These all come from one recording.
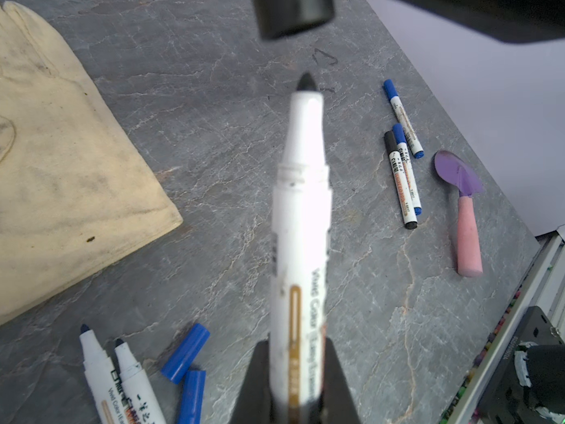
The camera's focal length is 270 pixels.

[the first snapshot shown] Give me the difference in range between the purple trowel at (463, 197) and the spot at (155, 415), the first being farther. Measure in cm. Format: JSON {"estimate_cm": 20.0}
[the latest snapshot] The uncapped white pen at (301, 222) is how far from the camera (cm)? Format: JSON {"estimate_cm": 5.6}
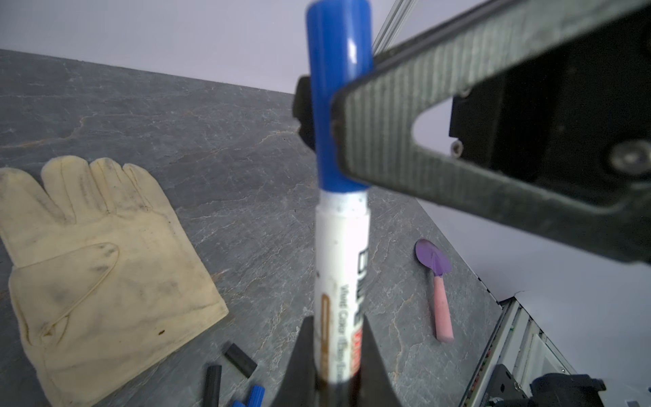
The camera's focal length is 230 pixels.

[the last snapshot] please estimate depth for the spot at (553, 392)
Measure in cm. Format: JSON {"estimate_cm": 27.0}
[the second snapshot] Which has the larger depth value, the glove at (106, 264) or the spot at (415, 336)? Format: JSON {"estimate": "spot at (415, 336)"}
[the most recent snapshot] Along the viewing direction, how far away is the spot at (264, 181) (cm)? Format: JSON {"estimate_cm": 40.5}
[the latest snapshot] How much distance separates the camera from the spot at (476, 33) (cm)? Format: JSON {"estimate_cm": 3.8}
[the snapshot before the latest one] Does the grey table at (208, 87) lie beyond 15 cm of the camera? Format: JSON {"estimate": true}
